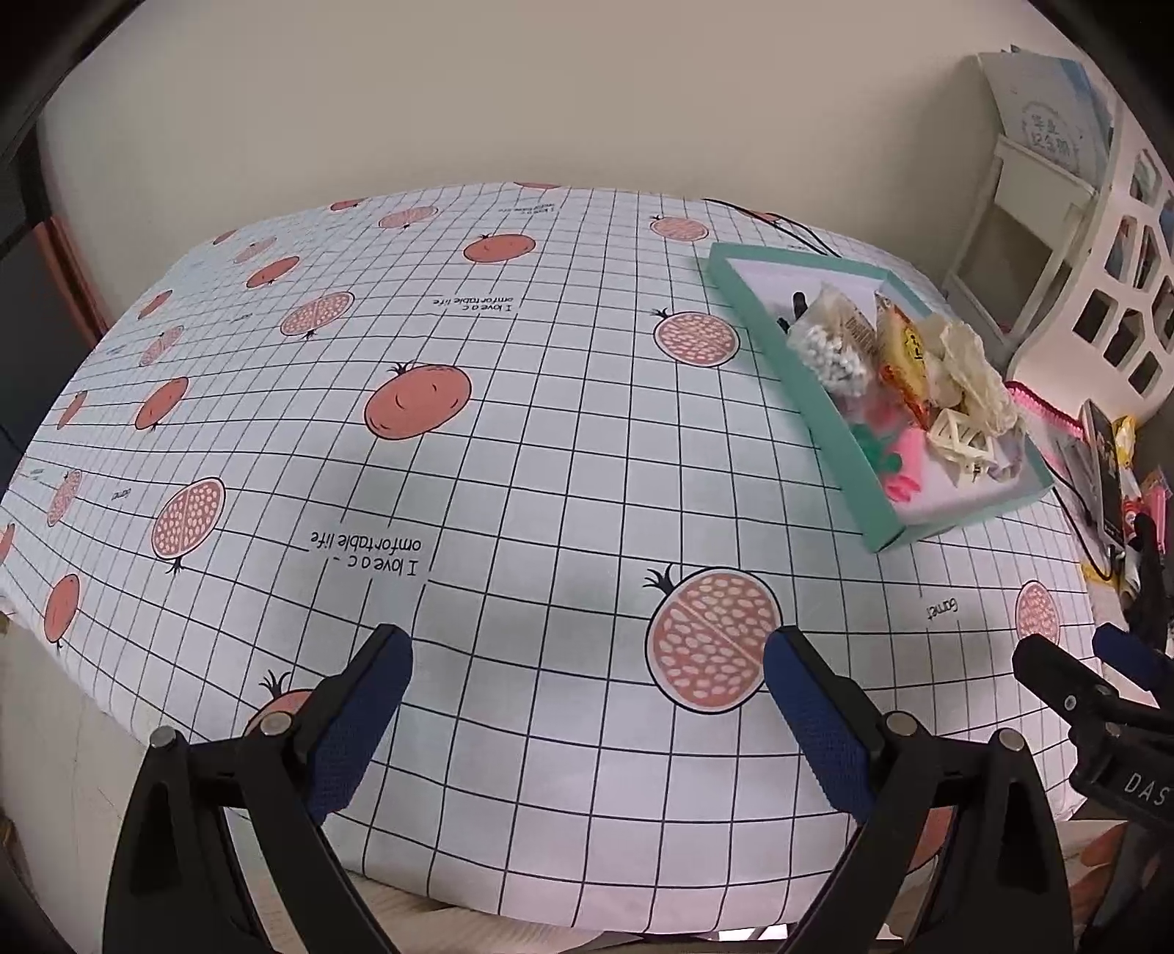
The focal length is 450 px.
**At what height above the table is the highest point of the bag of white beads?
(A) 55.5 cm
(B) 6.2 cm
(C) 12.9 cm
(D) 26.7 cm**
(B)

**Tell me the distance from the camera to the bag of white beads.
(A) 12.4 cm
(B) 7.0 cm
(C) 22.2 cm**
(C)

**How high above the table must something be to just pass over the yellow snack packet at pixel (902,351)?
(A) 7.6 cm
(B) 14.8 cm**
(A)

